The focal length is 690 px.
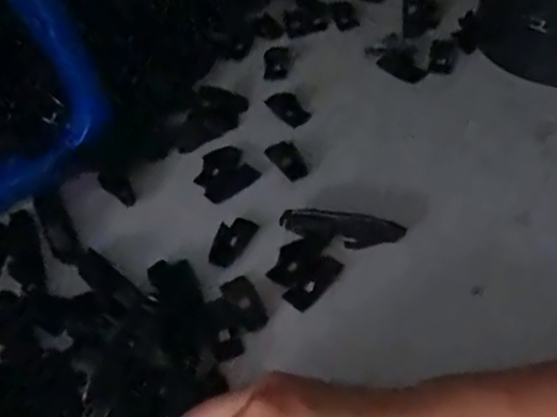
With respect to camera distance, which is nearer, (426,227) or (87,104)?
(426,227)

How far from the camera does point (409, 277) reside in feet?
1.444

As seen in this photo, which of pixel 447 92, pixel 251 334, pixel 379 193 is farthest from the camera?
pixel 447 92

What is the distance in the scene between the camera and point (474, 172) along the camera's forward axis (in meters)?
0.493

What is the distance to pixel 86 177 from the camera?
1.723 ft

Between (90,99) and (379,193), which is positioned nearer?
(379,193)

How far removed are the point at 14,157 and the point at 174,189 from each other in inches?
5.04

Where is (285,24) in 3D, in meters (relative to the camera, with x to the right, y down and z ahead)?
(0.006, -0.173, 0.644)

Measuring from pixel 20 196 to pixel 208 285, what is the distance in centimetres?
17.2

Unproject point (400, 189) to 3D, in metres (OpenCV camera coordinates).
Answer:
(0.087, -0.014, 0.489)

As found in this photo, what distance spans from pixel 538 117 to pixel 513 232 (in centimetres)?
9.7

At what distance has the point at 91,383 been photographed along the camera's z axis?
0.411 meters

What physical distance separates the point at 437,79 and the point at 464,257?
176 millimetres

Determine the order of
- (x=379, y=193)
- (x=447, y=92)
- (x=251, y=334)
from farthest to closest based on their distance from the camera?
(x=447, y=92)
(x=379, y=193)
(x=251, y=334)

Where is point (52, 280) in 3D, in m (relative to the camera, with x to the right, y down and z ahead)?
(-0.153, 0.049, 0.469)

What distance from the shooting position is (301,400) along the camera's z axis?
0.320 metres

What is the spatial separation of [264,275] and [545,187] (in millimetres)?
207

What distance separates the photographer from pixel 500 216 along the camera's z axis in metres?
0.469

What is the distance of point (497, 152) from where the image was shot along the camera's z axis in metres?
0.500

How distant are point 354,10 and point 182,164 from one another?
0.238 metres

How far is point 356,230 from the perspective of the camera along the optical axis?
45.5cm

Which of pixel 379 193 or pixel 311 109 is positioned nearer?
pixel 379 193

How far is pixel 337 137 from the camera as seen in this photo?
53.2 centimetres
